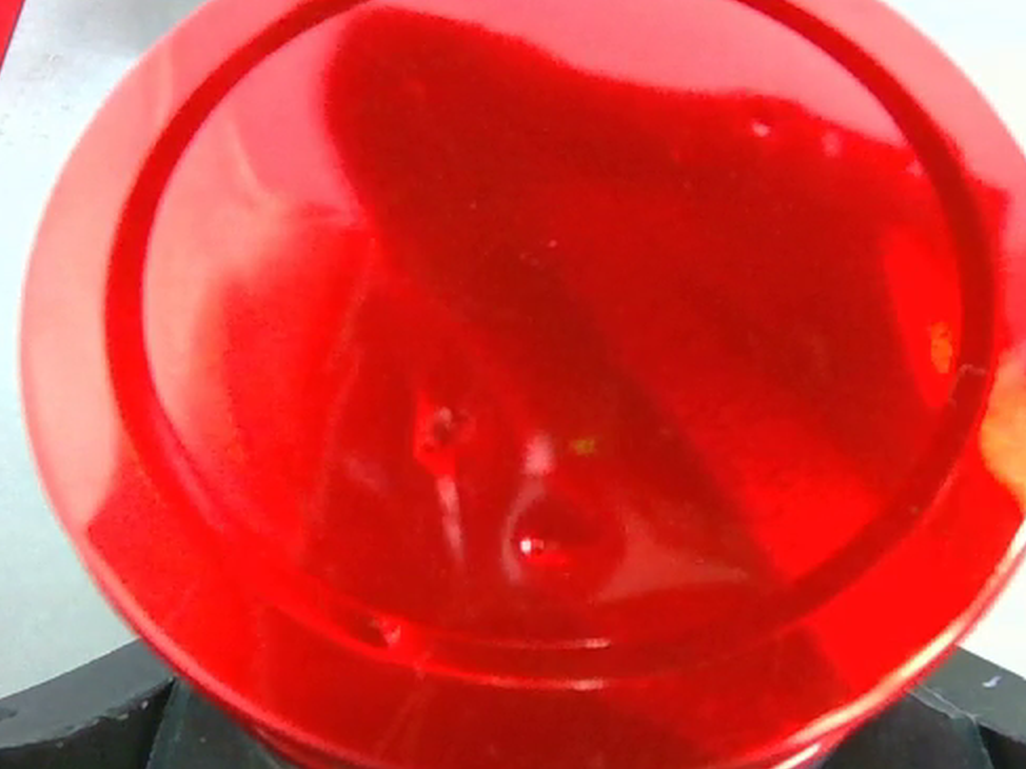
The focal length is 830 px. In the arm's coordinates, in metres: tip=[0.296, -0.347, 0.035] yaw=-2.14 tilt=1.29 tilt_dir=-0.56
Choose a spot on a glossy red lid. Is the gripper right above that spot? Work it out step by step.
Glossy red lid: at (553, 352)
Where the gripper would land: (542, 564)
Offset right in the picture ≈ 0.007 m
Offset up in the picture ≈ -0.016 m, after correcting for the viewing angle (in raw pixels, the point is above the landing spot)
Picture right, in the arm's axes = (cos(yaw), sin(yaw)) = (cos(-2.14), sin(-2.14)) = (-0.539, -0.842)
Picture up, in the arm's axes = (-sin(yaw), cos(yaw)) = (0.842, -0.539)
Move = offset right × picture right + offset up × picture up = 0.007 × (-0.539, -0.842) + (-0.016) × (0.842, -0.539) = (-0.017, 0.003) m
Target = tip + move = (0.296, -0.347) + (-0.017, 0.003) = (0.279, -0.344) m
Length of the move = √((-0.017)² + 0.003²) = 0.017 m
Lined up (within 0.02 m)? 0.017 < 0.02, so yes
